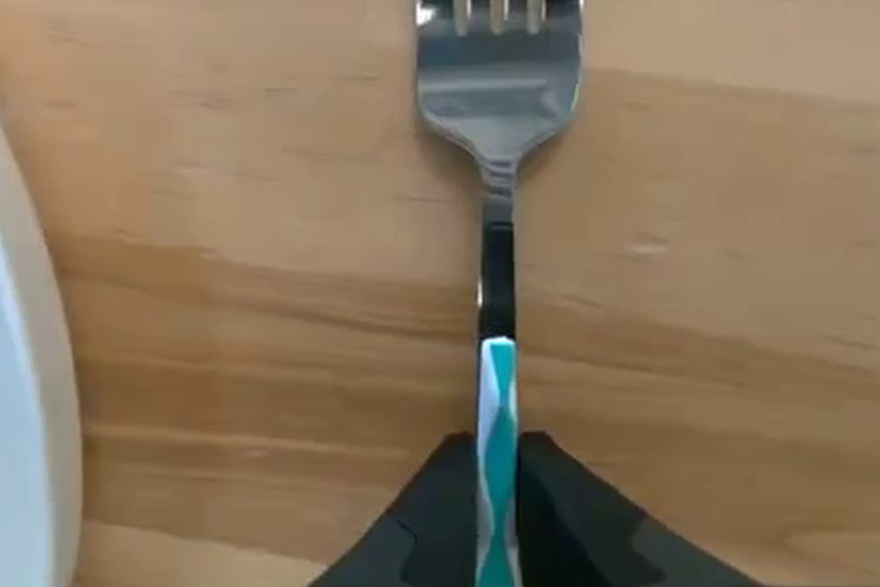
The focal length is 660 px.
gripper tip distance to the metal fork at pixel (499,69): 0.061 metres
